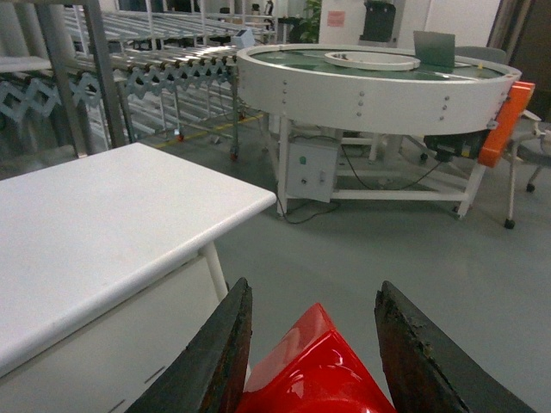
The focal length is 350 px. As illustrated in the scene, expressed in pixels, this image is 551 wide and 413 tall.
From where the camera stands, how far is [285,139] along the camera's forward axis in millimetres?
1799

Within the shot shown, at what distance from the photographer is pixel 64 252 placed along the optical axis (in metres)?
0.537

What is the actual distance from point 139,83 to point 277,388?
218.8 centimetres

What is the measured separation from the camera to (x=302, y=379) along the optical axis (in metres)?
0.080

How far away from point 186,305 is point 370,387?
2.406ft

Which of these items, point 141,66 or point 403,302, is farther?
point 141,66

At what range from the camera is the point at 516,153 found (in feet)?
6.773

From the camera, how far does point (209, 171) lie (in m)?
0.796

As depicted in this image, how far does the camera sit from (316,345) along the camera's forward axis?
0.279 feet

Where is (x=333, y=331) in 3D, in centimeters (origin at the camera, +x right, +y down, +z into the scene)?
(1.4, 2.9, 8.7)

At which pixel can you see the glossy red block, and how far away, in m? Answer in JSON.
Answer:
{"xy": [315, 370], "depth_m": 0.082}

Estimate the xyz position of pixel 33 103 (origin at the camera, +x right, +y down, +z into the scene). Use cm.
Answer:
(-111.8, -50.9, 156.7)

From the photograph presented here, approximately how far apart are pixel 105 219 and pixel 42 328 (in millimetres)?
248

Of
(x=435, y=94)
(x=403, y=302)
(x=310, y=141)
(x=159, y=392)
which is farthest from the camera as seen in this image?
(x=310, y=141)

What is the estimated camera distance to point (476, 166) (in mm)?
1999

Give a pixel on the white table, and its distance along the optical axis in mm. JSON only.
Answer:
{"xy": [104, 215], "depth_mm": 634}

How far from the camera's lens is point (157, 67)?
6.597 ft

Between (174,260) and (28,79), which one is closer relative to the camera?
(174,260)

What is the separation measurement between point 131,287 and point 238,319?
46.3cm
